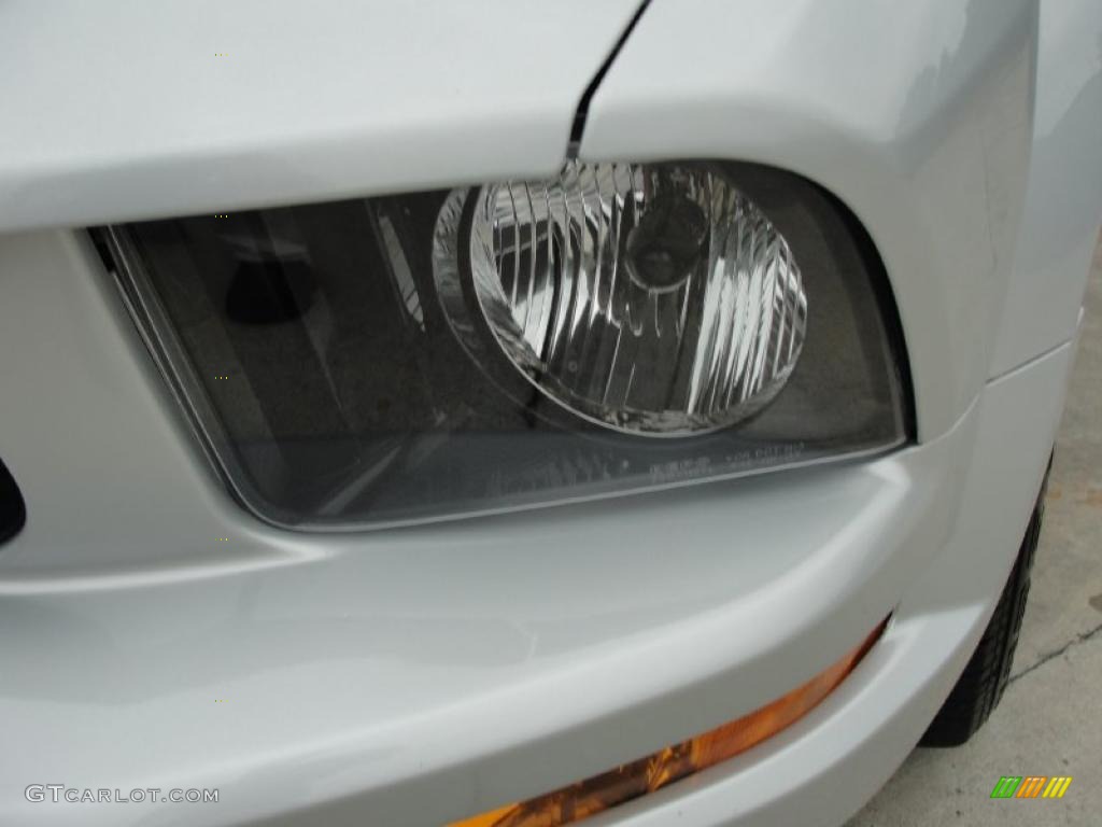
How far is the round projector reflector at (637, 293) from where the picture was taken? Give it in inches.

Maybe 33.5in.

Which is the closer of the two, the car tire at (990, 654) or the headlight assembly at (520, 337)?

The headlight assembly is closer to the camera.

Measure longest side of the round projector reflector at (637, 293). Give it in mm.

193mm or so.

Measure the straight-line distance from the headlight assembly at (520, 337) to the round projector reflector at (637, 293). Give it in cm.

Somewhere around 6.5cm.

